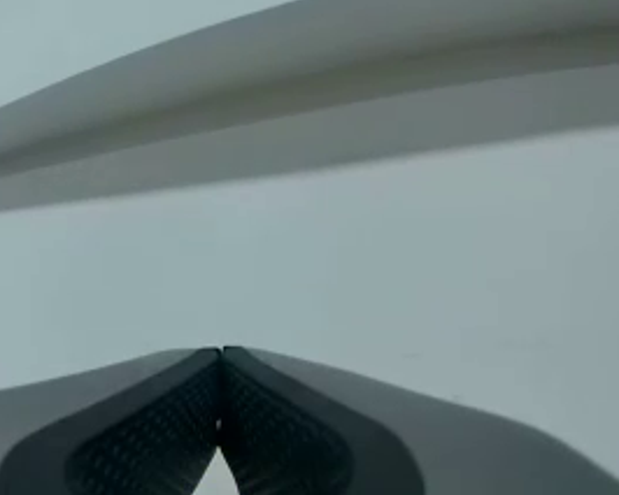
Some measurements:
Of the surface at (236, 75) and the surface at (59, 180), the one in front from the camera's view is the surface at (236, 75).
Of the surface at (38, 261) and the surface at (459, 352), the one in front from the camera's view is the surface at (459, 352).
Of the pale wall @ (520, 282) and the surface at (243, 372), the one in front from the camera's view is the surface at (243, 372).
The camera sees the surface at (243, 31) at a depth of thirty-eight centimetres.
